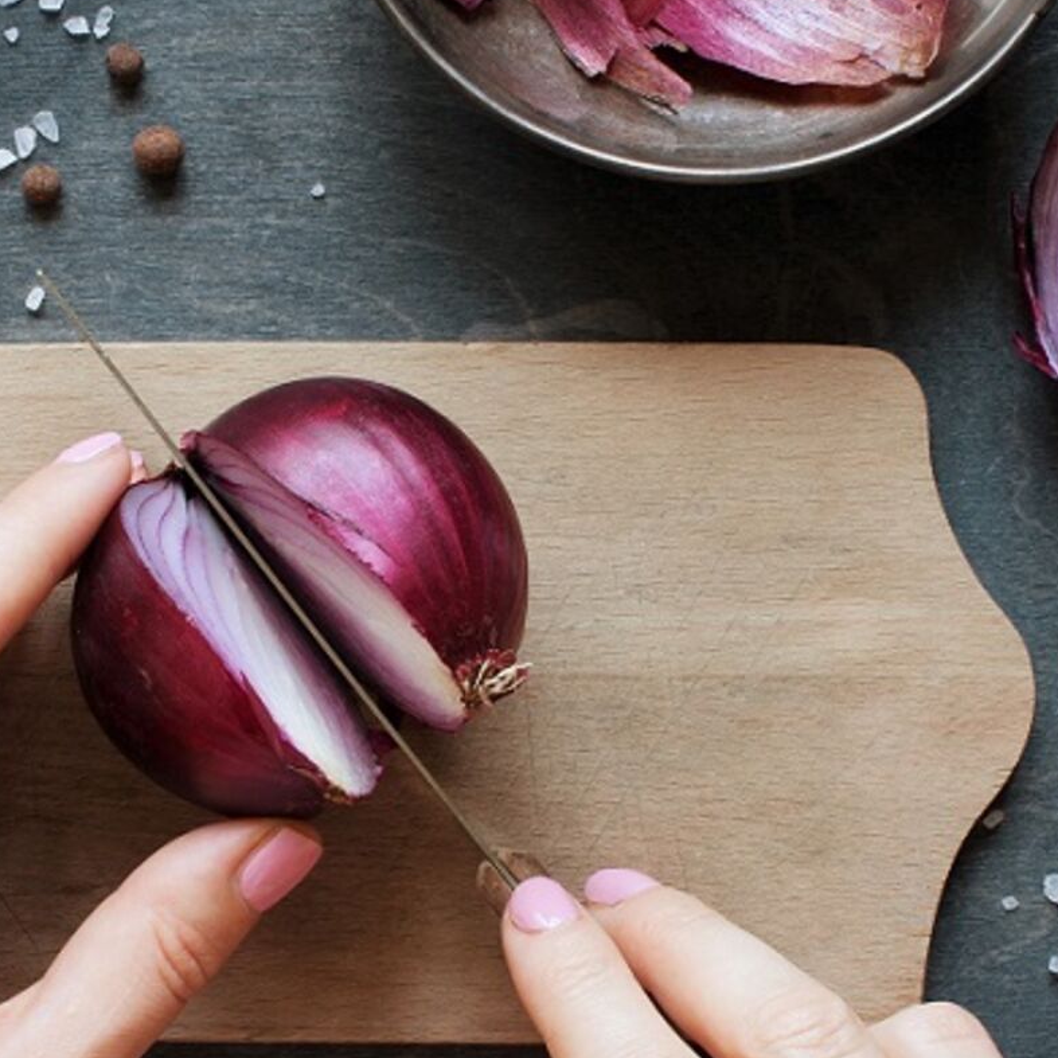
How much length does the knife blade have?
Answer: around 127 millimeters
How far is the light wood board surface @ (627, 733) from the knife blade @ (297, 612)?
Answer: around 74 millimeters
